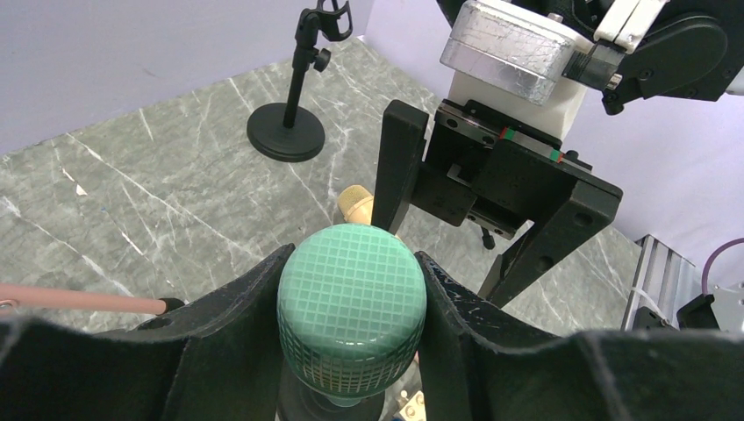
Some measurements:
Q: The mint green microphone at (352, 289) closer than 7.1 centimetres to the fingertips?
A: Yep.
